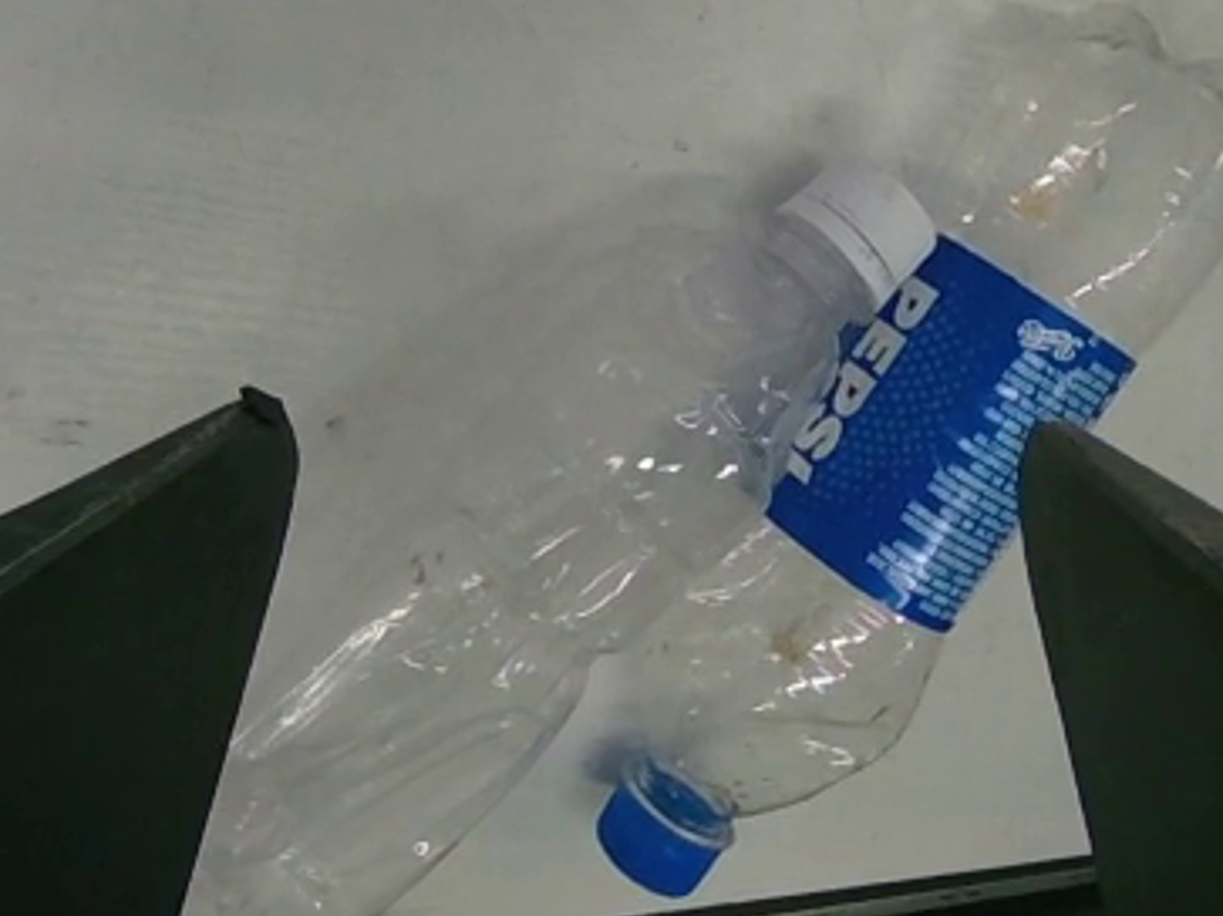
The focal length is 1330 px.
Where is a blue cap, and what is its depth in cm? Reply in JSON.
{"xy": [658, 830], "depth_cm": 31.5}
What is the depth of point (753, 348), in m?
0.294
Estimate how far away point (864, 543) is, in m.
0.293
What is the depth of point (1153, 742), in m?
0.107
